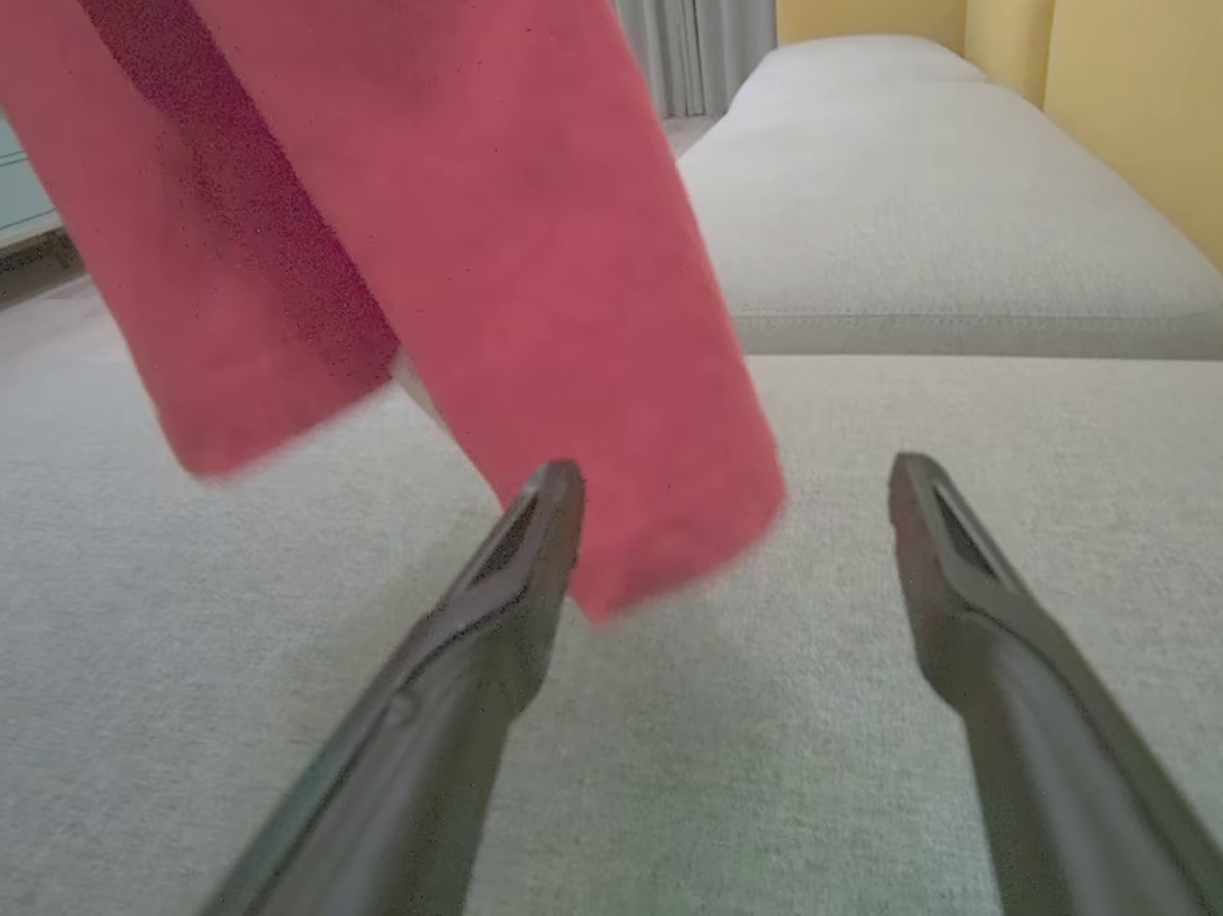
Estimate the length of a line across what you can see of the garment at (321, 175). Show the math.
Real size ≈ 10.7 cm
Edge pixels: (99, 283), (619, 31)
Size in pixels = √((619 - 99)² + (283 - 31)²) = 578 px
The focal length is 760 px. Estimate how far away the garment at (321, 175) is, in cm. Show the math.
Depth = focal length × real size / size in pixels = 760 × 10.7 / 578 = 14.1 cm
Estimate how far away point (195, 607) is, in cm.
24.6
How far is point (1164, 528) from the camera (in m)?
0.253
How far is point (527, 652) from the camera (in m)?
0.084
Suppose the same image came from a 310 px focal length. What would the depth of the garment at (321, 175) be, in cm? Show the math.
Depth = focal length × real size / size in pixels = 310 × 10.7 / 578 = 5.7 cm
